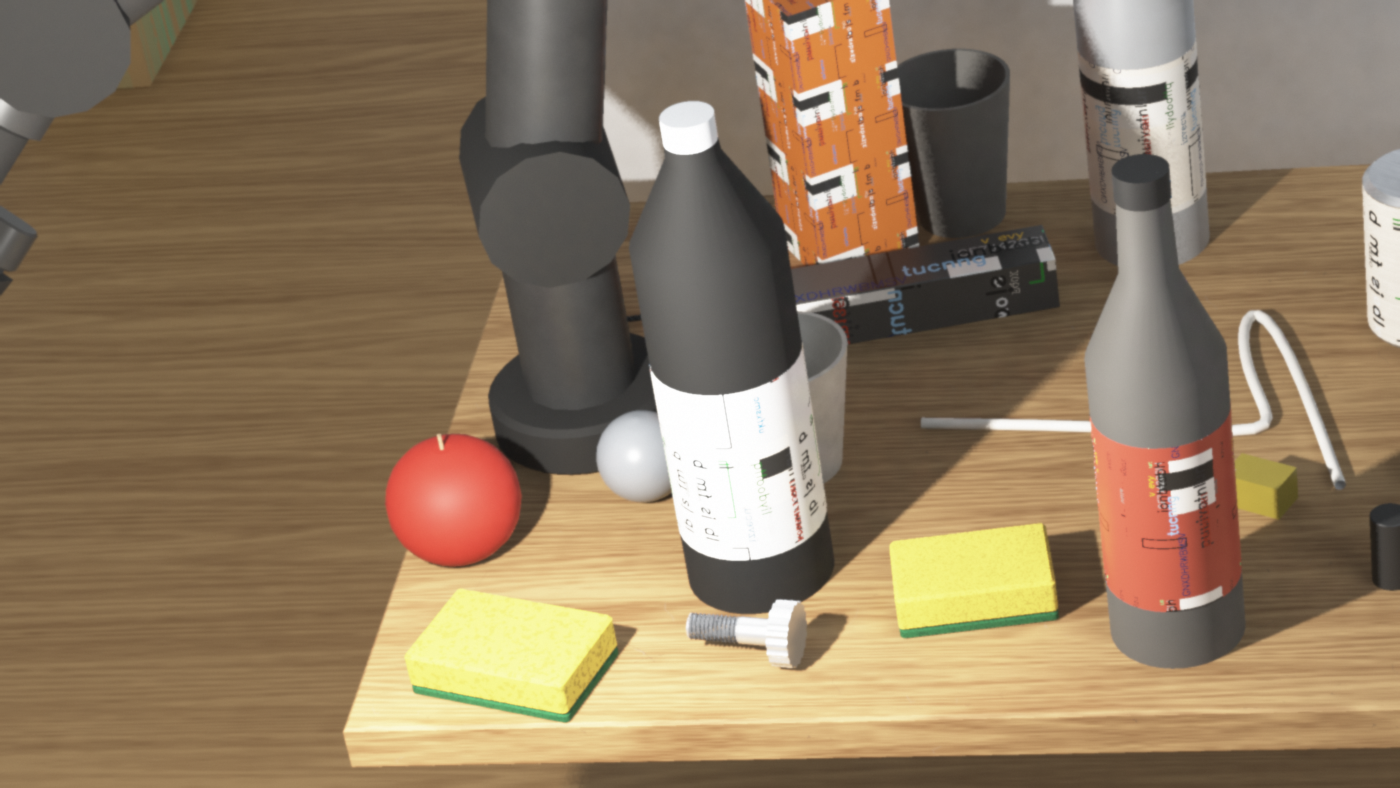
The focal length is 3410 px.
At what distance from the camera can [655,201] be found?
1880 millimetres

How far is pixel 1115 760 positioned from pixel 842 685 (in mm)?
886

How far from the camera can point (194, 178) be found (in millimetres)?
3813

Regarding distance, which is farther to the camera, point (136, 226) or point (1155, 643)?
point (136, 226)

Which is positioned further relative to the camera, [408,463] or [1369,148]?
[1369,148]

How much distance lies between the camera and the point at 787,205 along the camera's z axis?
230.2 centimetres

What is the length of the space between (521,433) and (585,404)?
4.4cm

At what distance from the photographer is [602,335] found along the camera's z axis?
6.954ft

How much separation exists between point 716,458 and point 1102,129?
420 millimetres

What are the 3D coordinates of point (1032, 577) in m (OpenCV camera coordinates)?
(0.189, 0.104, 1.941)

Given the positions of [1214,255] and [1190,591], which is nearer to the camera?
[1190,591]

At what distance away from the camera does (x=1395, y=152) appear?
6.933 ft

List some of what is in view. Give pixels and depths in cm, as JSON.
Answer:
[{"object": "ball", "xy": [634, 457], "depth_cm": 207.0}, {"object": "box", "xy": [932, 285], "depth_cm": 220.4}]

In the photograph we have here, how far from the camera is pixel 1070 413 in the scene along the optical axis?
6.961 ft

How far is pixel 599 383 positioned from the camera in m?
2.133

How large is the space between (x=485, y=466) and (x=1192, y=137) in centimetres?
52.0

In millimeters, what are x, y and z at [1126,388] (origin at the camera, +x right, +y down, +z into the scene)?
(226, -3, 1803)

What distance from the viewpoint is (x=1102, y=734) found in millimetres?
1885
